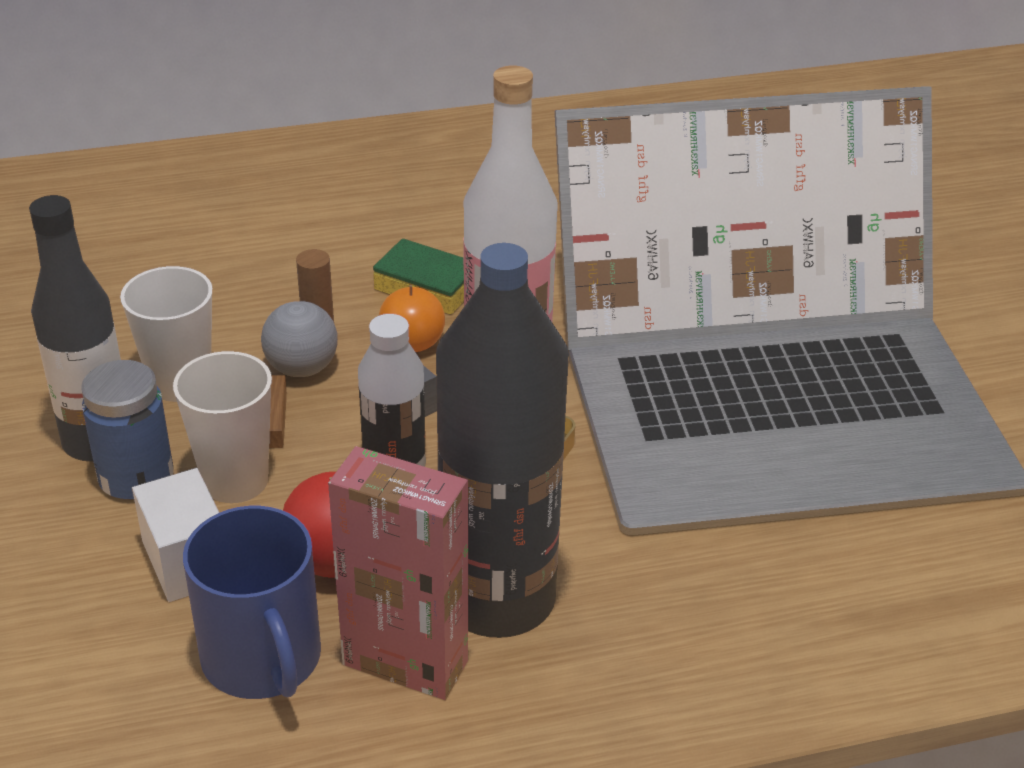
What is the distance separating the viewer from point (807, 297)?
1.396 metres

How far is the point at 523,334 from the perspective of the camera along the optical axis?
3.191 feet

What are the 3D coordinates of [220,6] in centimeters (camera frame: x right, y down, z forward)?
(-66.4, -86.1, 348.5)

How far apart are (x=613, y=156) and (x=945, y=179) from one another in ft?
1.531

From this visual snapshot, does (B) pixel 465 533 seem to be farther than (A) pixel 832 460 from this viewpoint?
No

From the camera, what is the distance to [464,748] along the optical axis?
41.31 inches

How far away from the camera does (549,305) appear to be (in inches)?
50.51

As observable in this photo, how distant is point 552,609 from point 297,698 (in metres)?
0.201

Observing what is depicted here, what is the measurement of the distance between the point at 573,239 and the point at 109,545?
18.74 inches

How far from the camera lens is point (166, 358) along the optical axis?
128.6 centimetres

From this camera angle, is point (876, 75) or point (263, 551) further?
point (876, 75)

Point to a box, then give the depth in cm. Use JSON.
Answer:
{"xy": [401, 570], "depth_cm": 101.2}

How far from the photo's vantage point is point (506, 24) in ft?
11.295

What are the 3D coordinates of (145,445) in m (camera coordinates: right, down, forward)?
(-0.286, 0.048, 1.195)

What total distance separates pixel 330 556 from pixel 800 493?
15.11 inches

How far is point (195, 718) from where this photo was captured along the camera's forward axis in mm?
1065

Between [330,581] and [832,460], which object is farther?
[832,460]

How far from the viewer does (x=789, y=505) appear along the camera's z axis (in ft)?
4.010
